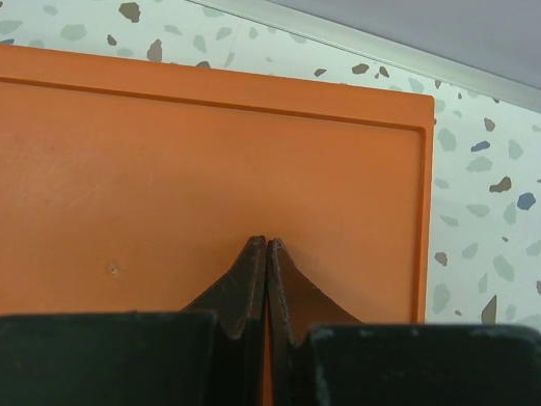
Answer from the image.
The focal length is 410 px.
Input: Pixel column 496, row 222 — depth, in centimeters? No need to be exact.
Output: Approx. 31 centimeters.
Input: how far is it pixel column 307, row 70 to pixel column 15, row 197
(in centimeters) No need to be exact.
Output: Approx. 23 centimeters.
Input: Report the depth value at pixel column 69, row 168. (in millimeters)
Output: Approx. 152 millimeters.
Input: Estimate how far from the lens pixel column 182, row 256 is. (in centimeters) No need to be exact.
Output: Approx. 15 centimeters.
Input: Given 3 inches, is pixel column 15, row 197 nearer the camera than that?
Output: No.
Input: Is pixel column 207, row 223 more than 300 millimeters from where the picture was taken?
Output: No.
